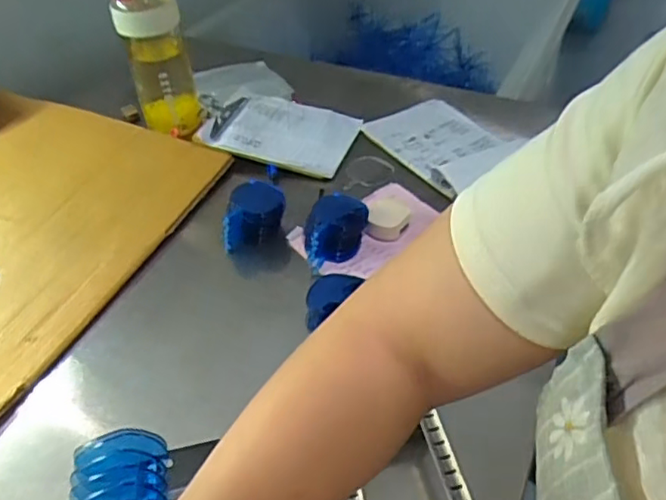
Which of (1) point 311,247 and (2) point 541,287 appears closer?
(2) point 541,287

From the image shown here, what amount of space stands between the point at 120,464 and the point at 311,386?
18.3cm

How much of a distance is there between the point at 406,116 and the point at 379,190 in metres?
0.209

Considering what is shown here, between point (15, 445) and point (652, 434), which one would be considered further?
point (15, 445)

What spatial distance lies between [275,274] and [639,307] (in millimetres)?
526

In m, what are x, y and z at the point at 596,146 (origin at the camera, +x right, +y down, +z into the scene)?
(0.113, -0.045, 0.257)

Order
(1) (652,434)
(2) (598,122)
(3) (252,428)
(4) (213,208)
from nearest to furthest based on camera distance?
(1) (652,434)
(2) (598,122)
(3) (252,428)
(4) (213,208)

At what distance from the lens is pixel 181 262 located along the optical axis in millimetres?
745

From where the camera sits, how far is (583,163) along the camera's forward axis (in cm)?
26.1

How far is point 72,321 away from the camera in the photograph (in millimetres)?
661

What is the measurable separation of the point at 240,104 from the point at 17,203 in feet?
1.169

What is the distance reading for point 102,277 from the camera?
2.316 ft

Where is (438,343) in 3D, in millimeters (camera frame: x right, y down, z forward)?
(54, 48, 311)

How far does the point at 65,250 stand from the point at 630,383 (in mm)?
687

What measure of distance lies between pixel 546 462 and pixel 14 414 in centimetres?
52.6

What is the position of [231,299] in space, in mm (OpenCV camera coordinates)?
(-119, 59, 715)

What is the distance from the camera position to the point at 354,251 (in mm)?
712

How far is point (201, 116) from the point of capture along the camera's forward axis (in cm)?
93.5

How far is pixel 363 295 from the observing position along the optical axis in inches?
13.65

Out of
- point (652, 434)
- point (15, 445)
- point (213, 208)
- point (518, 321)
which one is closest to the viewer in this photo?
point (652, 434)

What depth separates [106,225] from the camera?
78.6cm

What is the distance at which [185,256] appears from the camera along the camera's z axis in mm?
750
